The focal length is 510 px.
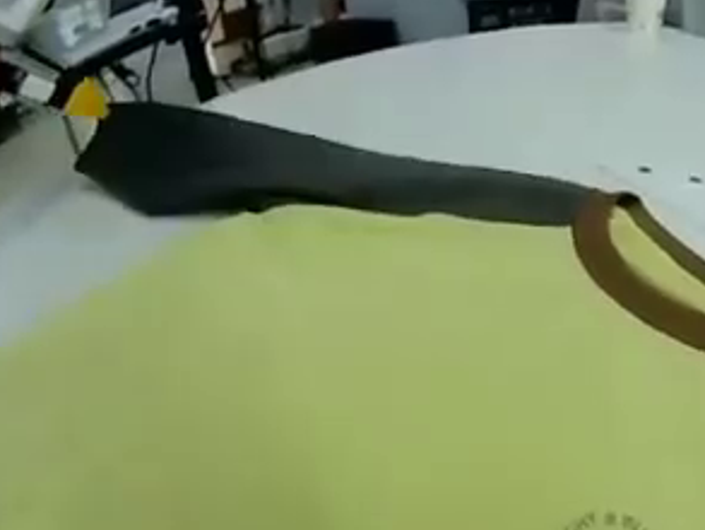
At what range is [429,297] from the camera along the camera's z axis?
214mm

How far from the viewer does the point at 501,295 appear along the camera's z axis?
20.6 cm

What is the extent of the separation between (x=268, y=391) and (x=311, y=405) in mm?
21

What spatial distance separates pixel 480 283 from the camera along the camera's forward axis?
0.707 ft

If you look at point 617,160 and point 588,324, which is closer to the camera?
point 588,324

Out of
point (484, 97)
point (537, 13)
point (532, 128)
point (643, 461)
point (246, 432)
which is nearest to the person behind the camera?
point (643, 461)

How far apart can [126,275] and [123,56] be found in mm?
478

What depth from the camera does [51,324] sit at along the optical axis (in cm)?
27.3

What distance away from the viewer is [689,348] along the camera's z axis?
0.523 ft

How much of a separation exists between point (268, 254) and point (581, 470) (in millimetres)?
190

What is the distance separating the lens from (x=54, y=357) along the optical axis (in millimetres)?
243

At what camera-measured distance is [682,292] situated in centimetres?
18.4

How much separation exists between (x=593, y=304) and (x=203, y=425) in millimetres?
162

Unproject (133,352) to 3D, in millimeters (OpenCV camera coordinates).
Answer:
(-107, 38, 230)

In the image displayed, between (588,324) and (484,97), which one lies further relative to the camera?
(484,97)

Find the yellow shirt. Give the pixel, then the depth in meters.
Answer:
(321,473), 0.155 meters

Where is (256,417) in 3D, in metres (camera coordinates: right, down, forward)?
(-0.036, 0.055, 0.181)

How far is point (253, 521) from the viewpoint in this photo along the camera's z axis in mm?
145
